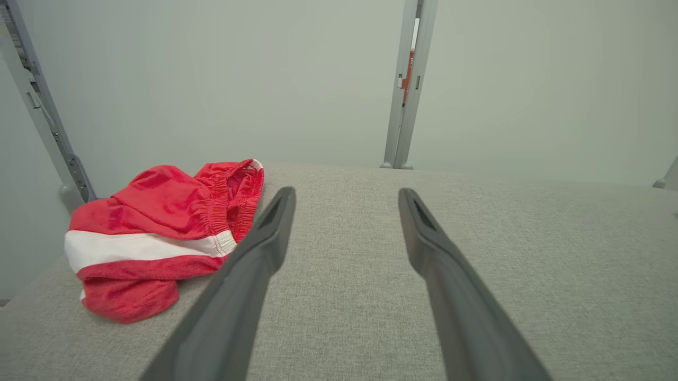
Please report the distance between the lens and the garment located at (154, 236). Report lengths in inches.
9.3
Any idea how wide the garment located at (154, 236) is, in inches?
8.4
